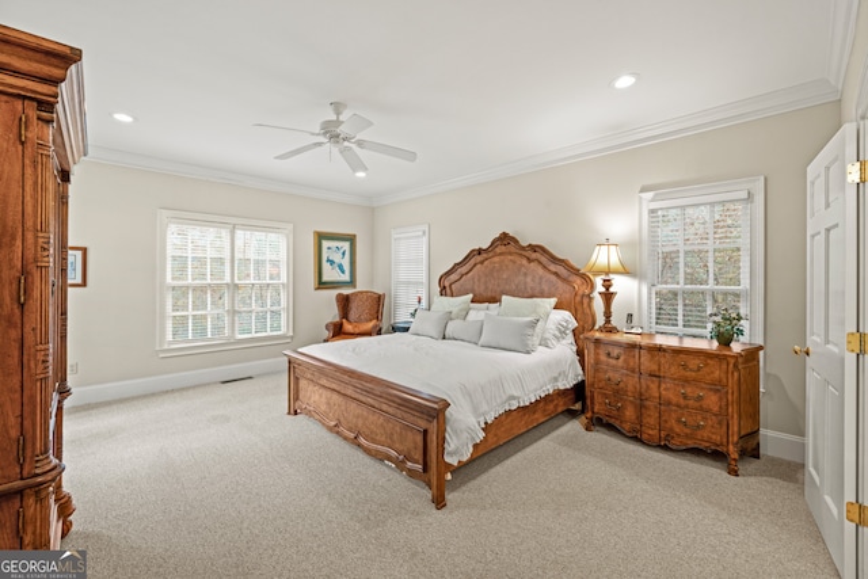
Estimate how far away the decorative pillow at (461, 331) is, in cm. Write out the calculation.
Opposite edges: (444, 331), (481, 331)
Physical span: about 39.6 cm
Apparent span = 481 - 444 = 37 px
Focal length: about 390 px
Distance = focal length * physical span / apparent span = 390 * 39.6 / 37 = 417.4 cm
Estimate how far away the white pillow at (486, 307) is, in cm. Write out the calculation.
Opposite edges: (469, 306), (499, 306)
Physical span: about 35.7 cm
Apparent span = 499 - 469 = 30 px
Distance = focal length * physical span / apparent span = 390 * 35.7 / 30 = 464.1 cm
